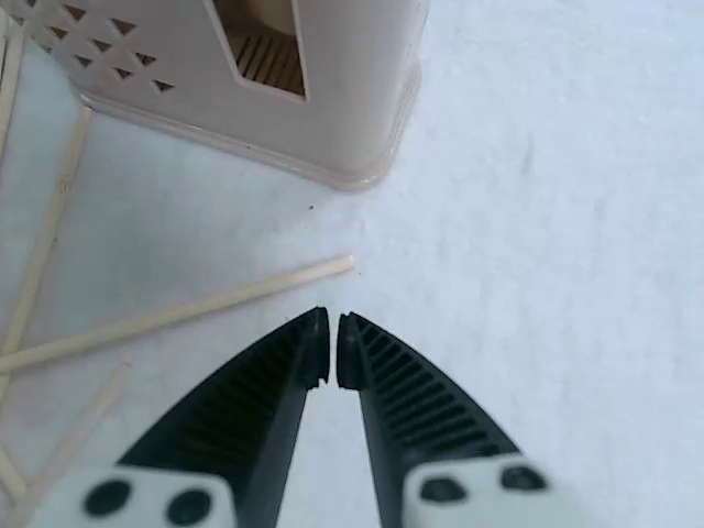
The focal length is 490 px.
### Along the viewing direction, how far away is the spot at column 188, row 350? Use a full sentence.
The camera sees the spot at column 188, row 350 at a depth of 19.1cm.

### Would you say the spot at column 215, row 248 or the spot at column 471, row 422 is farther from the camera? Use a full sentence.
Comparing the spot at column 215, row 248 with the spot at column 471, row 422, the object at greater depth is the spot at column 215, row 248.

### What's the distance between the spot at column 20, row 355 and the spot at column 232, row 130? Use a full sentence.
The spot at column 20, row 355 and the spot at column 232, row 130 are 11.5cm apart.

### what is distance of the spot at column 476, row 191 to the camera
Use a full sentence.
The range from the camera to the spot at column 476, row 191 is 21.0cm.

